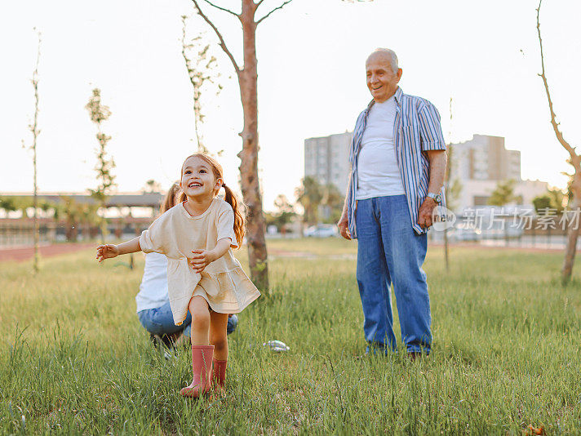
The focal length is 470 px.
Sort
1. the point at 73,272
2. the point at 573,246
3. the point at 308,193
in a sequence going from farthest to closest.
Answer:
1. the point at 308,193
2. the point at 73,272
3. the point at 573,246

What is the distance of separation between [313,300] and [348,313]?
19.2 inches

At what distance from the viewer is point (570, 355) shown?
3.13 m

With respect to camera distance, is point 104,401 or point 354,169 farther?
point 354,169

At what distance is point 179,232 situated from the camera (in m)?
2.43

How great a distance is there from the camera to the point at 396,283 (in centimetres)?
323

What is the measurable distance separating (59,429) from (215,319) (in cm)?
85

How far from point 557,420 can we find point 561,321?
2343 millimetres

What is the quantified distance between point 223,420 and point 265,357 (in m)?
1.03

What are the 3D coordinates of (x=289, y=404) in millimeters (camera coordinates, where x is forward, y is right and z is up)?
(2398, -6, -942)

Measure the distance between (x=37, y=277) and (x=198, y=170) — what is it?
8.25 m

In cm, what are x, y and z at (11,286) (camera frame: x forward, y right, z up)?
(722, -426, -105)

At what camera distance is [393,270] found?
3.24 meters

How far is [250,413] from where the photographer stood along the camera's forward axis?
223cm

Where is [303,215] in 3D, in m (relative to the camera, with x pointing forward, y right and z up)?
(72.96, 2.06, 0.31)

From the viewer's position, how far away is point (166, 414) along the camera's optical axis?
7.29ft

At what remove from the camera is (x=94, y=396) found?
239 centimetres

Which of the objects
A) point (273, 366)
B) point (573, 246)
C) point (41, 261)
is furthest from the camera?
point (41, 261)

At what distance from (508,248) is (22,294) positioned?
821 inches

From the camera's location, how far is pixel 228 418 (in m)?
2.10

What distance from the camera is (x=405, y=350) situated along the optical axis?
3.09 metres

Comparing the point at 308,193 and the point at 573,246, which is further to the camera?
the point at 308,193
